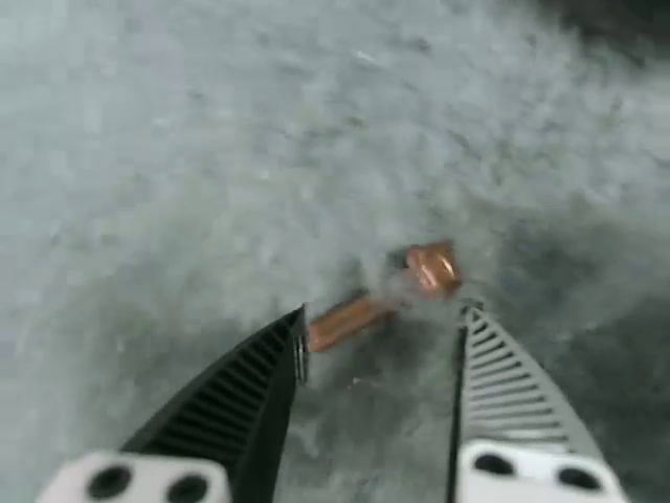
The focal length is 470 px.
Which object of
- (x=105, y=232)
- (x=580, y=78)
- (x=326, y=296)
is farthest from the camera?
(x=105, y=232)

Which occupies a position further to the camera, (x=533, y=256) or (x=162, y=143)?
(x=162, y=143)

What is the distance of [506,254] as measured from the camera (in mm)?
148

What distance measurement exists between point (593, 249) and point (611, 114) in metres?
0.039

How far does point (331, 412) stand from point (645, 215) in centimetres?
11.9

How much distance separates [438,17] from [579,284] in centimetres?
9.4

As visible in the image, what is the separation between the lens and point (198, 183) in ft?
0.587

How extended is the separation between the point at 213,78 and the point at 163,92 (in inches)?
0.84

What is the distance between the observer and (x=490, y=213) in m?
0.149

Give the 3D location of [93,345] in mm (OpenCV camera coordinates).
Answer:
(-102, 39, 200)

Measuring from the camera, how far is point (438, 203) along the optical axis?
153mm

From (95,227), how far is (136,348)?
52 millimetres

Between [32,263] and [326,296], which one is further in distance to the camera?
[32,263]

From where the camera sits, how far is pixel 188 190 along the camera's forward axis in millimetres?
180

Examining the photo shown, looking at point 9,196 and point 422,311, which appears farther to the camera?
point 9,196

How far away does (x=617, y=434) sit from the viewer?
144mm

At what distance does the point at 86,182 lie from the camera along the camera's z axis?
0.193 m

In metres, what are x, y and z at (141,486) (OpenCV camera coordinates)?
(-0.028, 0.034, 0.069)

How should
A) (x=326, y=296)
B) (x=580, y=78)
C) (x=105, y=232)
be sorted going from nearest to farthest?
(x=580, y=78), (x=326, y=296), (x=105, y=232)

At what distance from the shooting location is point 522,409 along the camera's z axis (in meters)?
0.085

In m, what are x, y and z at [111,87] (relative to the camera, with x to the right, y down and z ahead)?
(-0.088, -0.065, 0.186)

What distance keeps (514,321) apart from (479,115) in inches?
2.57

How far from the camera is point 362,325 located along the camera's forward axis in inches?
6.24
